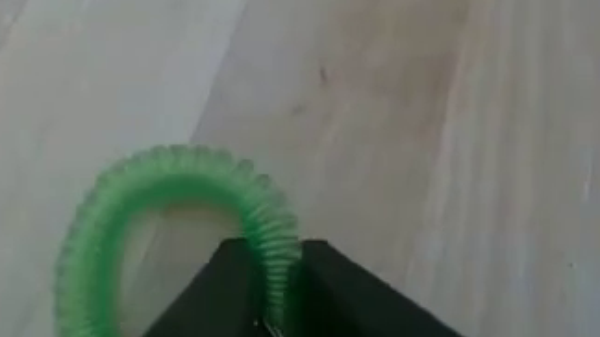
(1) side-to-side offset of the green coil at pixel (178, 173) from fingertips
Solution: Left by 16 millimeters
